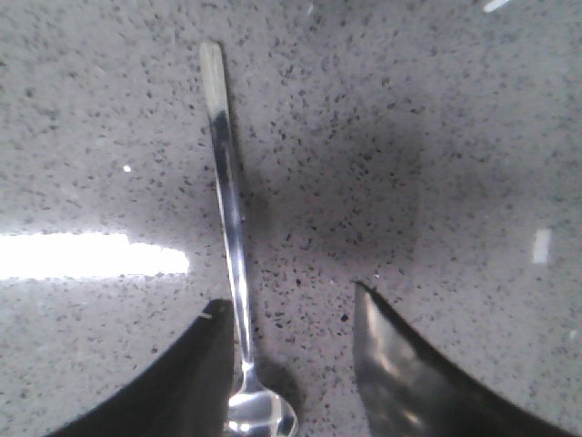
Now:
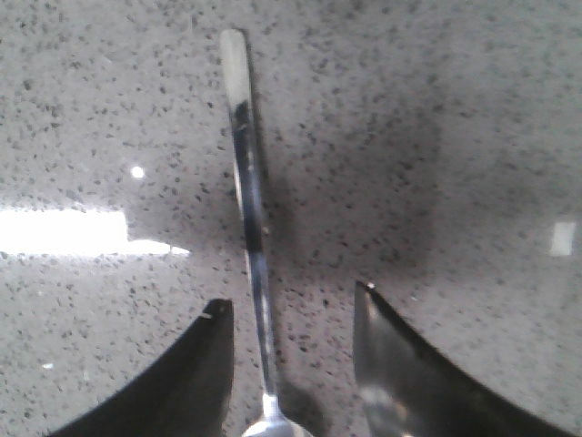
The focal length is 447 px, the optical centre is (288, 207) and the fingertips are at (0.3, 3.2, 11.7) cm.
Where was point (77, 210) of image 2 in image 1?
[72, 203]
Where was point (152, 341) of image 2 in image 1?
[140, 322]
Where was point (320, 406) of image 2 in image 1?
[295, 378]
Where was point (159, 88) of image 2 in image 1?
[146, 93]
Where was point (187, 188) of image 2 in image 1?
[171, 180]
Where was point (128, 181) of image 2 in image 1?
[118, 176]
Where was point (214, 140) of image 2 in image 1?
[195, 138]
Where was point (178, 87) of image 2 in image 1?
[163, 92]
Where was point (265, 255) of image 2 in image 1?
[243, 239]
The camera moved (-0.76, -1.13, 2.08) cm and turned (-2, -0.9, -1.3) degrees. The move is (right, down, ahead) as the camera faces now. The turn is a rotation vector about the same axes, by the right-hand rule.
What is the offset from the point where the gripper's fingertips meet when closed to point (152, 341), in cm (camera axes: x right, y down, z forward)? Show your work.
In image 1: (140, 322)
Lens distortion: small
Corrected for the turn = (140, 322) rotated by (2, 0.9, 1.3) degrees = (147, 302)
Shift in y = 302 - 341 = -39 px
Pixels from centre = 302 - 207 = 95 px
Depth = (focal length * move down - pixels from centre * move ahead) / shift = (447 * (-1.13) - 95 * 2.08) / (-39) = (-505.11 - 197.6) / (-39) = -702.71 / (-39) = 18.0 cm
Right of the camera = (x - centre x) * depth / focal length = (152 - 288) * 18.0 / 447 = -5.5 cm
Down from the camera = (y - centre y) * depth / focal length = (341 - 207) * 18.0 / 447 = 5.4 cm
Offset = (right, down, depth) - fingertips = (-5.5, 5.4, 18.0) - (0.3, 3.2, 11.7) = (-5.8, 2.2, 6.3) cm
Between the fingers? no
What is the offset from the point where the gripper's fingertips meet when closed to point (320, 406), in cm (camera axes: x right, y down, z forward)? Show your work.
In image 1: (295, 378)
Lens distortion: small
Corrected for the turn = (295, 378) rotated by (2, 0.9, 1.3) degrees = (298, 361)
Shift in y = 361 - 406 = -45 px
Pixels from centre = 361 - 207 = 154 px
Depth = (focal length * move down - pixels from centre * move ahead) / shift = (447 * (-1.13) - 154 * 2.08) / (-45) = (-505.11 - 320.32) / (-45) = -825.43 / (-45) = 18.3 cm
Right of the camera = (x - centre x) * depth / focal length = (320 - 288) * 18.3 / 447 = 1.3 cm
Down from the camera = (y - centre y) * depth / focal length = (406 - 207) * 18.3 / 447 = 8.1 cm
Offset = (right, down, depth) - fingertips = (1.3, 8.1, 18.3) - (0.3, 3.2, 11.7) = (1.0, 4.9, 6.6) cm
Between the fingers? no
